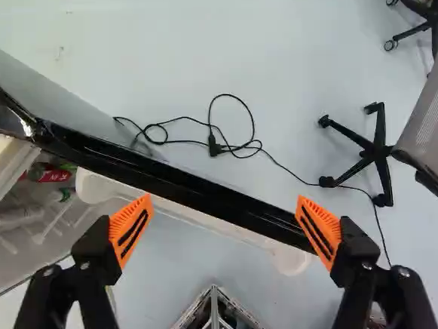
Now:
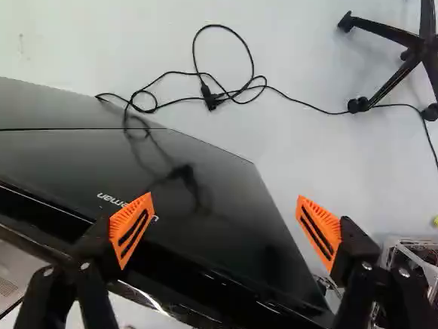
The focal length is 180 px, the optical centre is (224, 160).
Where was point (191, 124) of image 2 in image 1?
[191, 163]
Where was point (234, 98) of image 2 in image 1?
[234, 152]
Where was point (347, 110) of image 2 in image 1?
[318, 183]
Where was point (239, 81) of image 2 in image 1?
[240, 140]
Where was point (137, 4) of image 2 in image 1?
[176, 62]
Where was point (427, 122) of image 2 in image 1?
[376, 207]
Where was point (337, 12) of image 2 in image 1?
[319, 112]
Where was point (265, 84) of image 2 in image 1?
[260, 148]
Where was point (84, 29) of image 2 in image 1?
[125, 64]
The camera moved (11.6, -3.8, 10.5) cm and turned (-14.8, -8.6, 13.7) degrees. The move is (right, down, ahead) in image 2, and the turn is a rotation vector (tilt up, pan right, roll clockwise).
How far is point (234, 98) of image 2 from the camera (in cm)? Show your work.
Same point in image 1: (234, 152)
Lens distortion: small
Corrected for the turn = (234, 152) rotated by (14.8, 8.6, -13.7) degrees = (254, 98)
Shift in x = 254 − 234 = 20 px
Pixels from centre = 254 − 224 = 30 px
Depth = (focal length × move right − pixels from centre × move ahead) / shift = (180 × 11.6 − 30 × 10.5) / 20 = (2088 − 315) / 20 = 1773 / 20 = 88.7 cm
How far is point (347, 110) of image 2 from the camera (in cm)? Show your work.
Same point in image 1: (318, 183)
Lens distortion: small
Corrected for the turn = (318, 183) rotated by (14.8, 8.6, -13.7) degrees = (355, 107)
Shift in x = 355 − 347 = 8 px, too small to triangulate
Depth ≈ 88.2 cm
